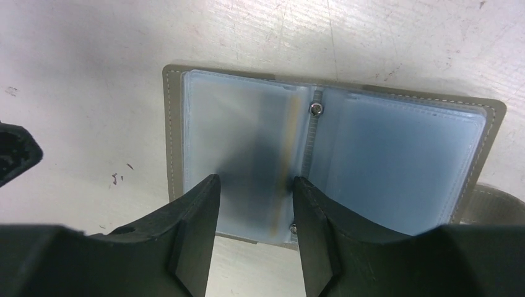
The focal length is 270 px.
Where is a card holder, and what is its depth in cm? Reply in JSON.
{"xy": [389, 151], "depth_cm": 12.8}
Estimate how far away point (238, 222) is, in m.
0.166
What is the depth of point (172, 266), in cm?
6.7
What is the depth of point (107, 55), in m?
0.149
